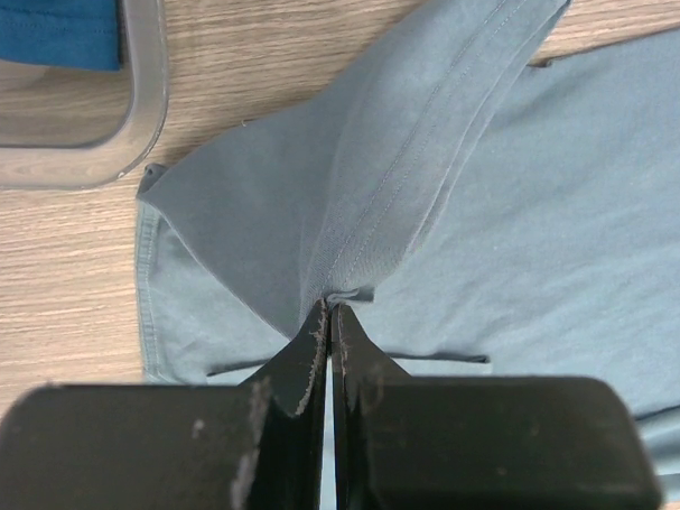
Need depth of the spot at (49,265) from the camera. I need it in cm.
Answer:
27.8 centimetres.
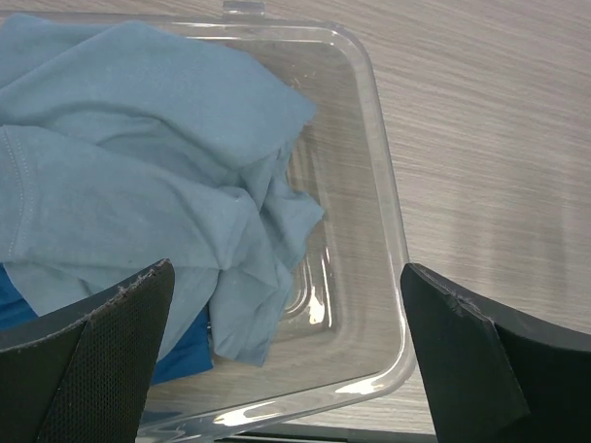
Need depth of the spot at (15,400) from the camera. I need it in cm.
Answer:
6.4 centimetres.
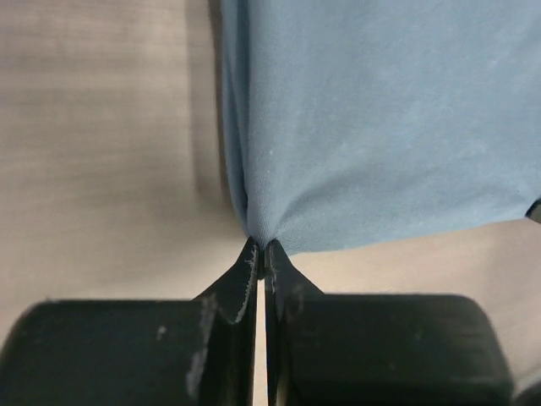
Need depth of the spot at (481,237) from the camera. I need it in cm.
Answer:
27.0 centimetres.
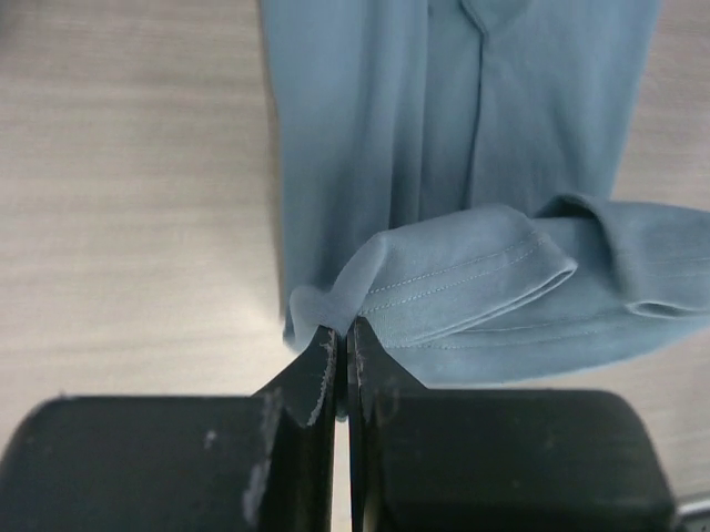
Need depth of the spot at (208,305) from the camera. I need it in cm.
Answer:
27.3 centimetres.
